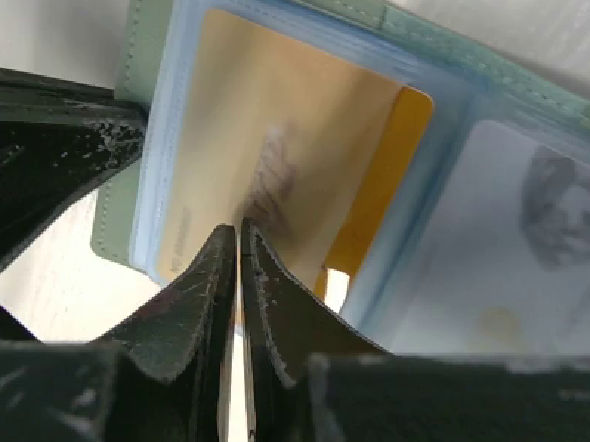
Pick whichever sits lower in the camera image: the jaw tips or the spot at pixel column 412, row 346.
The spot at pixel column 412, row 346.
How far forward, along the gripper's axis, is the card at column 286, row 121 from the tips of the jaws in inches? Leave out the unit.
0.5
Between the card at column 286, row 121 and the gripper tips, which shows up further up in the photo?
The card at column 286, row 121.
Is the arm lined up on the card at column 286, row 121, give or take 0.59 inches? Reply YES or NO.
NO.
